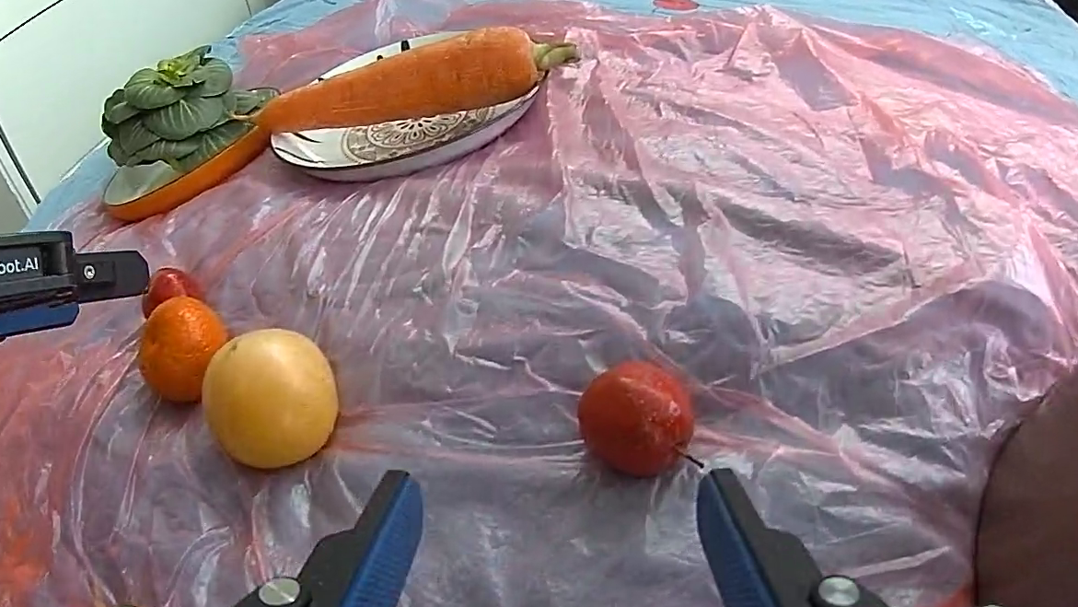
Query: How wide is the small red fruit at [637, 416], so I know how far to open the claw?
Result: Around 3.3 cm.
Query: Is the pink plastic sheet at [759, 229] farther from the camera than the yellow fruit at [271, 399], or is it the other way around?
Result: The pink plastic sheet.
